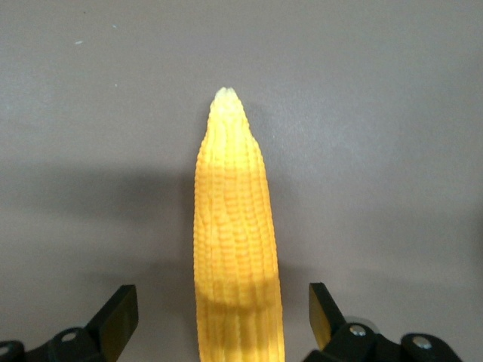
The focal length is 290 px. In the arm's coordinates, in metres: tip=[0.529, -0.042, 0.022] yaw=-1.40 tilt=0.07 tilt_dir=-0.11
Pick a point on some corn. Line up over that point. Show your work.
Corn: pixel (237, 283)
Going straight down, the gripper lands at: (224, 288)
Error right in the image ≈ 0.008 m
Error up in the image ≈ 0.010 m
Image right, in the arm's axes = (cos(yaw), sin(yaw)) = (cos(-1.40), sin(-1.40)) = (0.170, -0.985)
Image up, in the arm's axes = (-sin(yaw), cos(yaw)) = (0.985, 0.170)
Move = error right · image right + error up · image up = 0.008 · (0.170, -0.985) + 0.010 · (0.985, 0.170) = (0.011, -0.006) m
Target = tip + move = (0.529, -0.042) + (0.011, -0.006) = (0.540, -0.048) m
Length of the move = √(0.011² + (-0.006)²) = 0.013 m
Lined up before moving (within 0.02 m)? 0.013 < 0.02, so yes
